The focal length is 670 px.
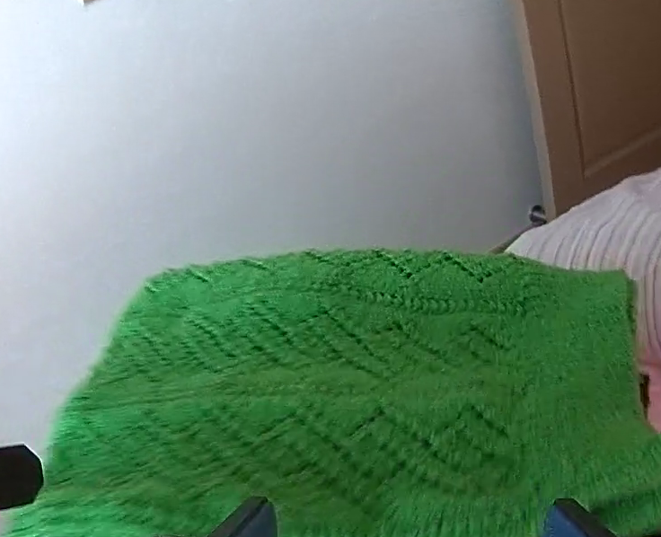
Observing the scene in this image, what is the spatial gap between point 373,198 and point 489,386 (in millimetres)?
1191

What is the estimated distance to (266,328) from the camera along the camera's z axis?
325mm

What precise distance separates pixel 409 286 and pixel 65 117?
3.116 feet

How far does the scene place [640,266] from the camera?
1.901 ft

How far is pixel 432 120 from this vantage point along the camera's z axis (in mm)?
1461

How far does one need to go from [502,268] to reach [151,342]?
184mm

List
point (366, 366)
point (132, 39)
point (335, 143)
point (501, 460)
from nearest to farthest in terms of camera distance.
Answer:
point (501, 460)
point (366, 366)
point (132, 39)
point (335, 143)

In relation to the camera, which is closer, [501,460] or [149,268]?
[501,460]

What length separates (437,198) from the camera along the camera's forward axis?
1.522 m

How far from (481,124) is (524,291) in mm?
1299

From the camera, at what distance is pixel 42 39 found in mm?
1029

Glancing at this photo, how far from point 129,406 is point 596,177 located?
1590 mm

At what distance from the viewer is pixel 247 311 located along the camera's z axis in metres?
0.336

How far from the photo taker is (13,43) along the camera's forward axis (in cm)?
100.4

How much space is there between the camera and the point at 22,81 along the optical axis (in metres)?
1.029

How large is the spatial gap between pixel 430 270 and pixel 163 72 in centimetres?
96.5

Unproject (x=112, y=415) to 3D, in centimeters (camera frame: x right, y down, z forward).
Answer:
(-10.2, 6.5, 29.0)

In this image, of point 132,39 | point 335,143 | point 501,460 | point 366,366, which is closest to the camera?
point 501,460

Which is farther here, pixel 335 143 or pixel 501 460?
pixel 335 143

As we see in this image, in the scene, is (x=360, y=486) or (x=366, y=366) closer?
(x=360, y=486)

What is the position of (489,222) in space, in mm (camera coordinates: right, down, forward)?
(393, -119, 1623)

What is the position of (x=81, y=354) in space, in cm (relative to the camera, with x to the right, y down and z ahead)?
(-47.2, 14.9, 118.7)

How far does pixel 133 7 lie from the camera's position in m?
1.093
